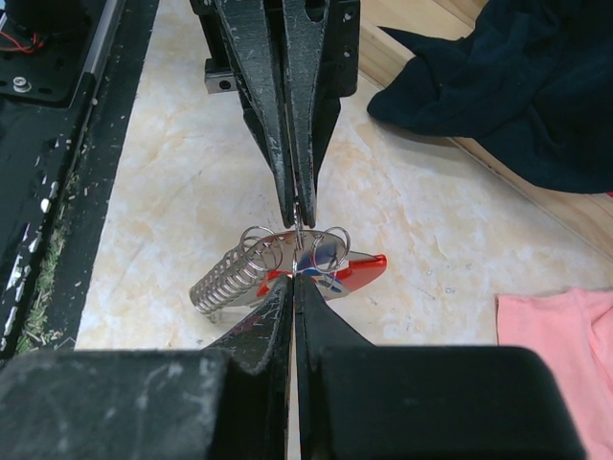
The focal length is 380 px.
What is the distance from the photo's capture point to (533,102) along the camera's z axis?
15.14 inches

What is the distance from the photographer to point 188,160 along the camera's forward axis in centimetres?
34.6

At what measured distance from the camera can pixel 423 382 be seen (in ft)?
0.106

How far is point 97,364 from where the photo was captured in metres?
0.033

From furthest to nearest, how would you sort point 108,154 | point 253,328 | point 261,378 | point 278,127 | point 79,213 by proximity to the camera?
point 108,154, point 79,213, point 278,127, point 253,328, point 261,378

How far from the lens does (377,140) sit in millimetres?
414

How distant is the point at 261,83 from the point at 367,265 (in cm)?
10.4

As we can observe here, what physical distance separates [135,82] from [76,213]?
0.495ft

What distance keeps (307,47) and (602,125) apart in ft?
1.032

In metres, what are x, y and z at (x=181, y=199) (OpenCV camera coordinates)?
(-0.109, -0.029, 0.329)

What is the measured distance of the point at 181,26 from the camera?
415mm

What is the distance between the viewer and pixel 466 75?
0.362 m

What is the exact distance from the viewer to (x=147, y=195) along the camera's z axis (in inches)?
12.69

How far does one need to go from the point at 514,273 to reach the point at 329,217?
0.203 metres

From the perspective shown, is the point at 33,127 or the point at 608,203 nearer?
the point at 33,127

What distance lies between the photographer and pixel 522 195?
433mm

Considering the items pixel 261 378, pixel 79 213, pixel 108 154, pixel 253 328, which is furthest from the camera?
pixel 108 154

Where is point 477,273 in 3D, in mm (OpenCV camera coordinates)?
(170, 40, 372)

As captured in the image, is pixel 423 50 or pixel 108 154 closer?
pixel 108 154

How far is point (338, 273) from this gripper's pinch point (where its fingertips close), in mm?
42

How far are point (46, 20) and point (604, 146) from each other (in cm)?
51.0

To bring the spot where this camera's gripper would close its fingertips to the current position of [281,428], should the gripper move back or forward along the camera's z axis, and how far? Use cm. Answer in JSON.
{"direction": "back", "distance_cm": 8.9}

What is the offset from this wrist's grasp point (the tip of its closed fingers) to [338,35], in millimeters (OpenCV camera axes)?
(18, -107, 16)

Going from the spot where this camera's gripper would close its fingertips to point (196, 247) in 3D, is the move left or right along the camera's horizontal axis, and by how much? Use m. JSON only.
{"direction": "left", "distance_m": 0.088}

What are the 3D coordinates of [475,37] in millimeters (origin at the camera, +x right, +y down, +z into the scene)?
(178, -205, 390)

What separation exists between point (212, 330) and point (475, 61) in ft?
1.127
